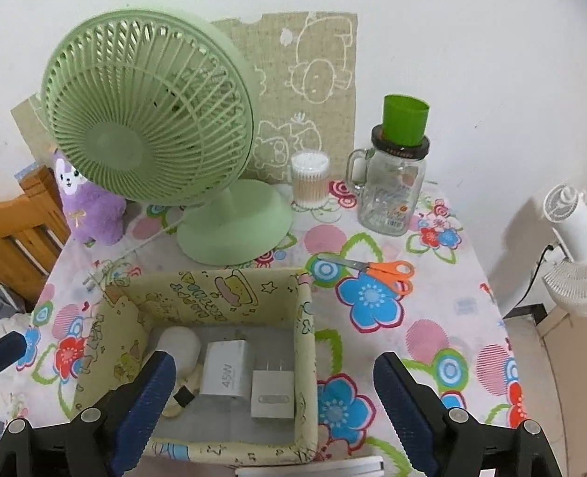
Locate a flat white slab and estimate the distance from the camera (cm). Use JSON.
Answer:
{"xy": [308, 470], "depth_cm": 17.0}

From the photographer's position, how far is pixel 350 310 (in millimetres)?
315

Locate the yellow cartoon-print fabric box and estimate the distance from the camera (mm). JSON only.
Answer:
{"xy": [307, 331], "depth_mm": 199}

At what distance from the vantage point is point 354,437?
21.9cm

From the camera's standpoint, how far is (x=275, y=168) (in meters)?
0.478

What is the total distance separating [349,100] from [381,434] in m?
0.431

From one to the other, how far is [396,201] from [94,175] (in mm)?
338

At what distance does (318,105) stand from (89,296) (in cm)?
44.6

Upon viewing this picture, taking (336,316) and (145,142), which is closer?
(145,142)

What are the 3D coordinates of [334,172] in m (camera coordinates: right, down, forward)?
(0.070, -0.114, 0.482)

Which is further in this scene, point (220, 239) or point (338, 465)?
point (220, 239)

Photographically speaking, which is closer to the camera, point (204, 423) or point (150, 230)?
point (204, 423)

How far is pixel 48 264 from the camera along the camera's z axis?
1.826 feet

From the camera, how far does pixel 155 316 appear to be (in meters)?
0.279

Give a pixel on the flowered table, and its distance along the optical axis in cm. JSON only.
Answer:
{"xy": [453, 313], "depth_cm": 30.3}

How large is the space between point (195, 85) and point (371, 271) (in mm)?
285

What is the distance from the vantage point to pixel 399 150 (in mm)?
298

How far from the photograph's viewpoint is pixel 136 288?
0.810 ft

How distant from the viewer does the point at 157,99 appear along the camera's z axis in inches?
6.52

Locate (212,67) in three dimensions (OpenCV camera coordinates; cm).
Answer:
(-5.2, -12.0, 16.7)
